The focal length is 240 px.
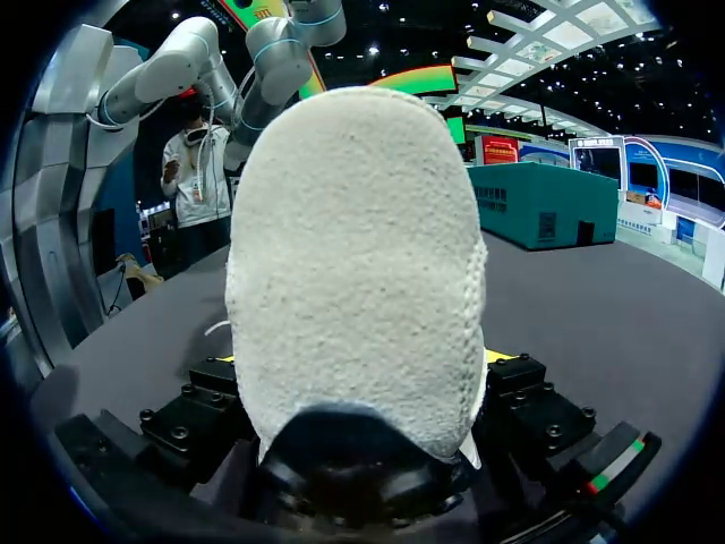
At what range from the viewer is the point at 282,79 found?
30.6 centimetres

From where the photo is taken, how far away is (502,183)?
377mm

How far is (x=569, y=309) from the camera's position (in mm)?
158

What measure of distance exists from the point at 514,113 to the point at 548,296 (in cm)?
796.1

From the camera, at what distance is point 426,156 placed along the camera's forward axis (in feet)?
0.170

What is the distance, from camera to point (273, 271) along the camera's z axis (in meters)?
0.050

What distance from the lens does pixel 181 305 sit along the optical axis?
22.7cm

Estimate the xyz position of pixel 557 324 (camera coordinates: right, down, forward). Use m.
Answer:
(0.154, 0.052, 0.144)

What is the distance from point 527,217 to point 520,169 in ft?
0.258

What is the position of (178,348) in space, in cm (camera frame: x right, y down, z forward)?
(-16.3, 7.6, 14.9)

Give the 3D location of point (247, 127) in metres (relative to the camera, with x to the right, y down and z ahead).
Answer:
(-0.259, -0.287, 0.414)

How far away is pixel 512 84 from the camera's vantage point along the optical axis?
14.735 feet

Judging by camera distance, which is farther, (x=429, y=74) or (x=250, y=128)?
(x=429, y=74)

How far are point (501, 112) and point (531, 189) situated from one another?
24.728ft

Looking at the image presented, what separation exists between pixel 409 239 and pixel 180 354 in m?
0.204

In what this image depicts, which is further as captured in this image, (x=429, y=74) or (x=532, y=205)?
(x=429, y=74)

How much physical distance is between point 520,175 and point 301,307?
403 millimetres

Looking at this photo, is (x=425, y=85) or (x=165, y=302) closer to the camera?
(x=165, y=302)

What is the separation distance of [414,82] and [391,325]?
24.457ft

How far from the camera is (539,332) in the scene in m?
0.142

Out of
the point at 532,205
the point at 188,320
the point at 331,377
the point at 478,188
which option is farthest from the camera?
the point at 478,188

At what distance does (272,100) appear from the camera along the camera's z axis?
345 mm

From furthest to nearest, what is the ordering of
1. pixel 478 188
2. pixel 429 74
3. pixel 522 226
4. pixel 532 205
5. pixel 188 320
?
pixel 429 74 → pixel 478 188 → pixel 522 226 → pixel 532 205 → pixel 188 320
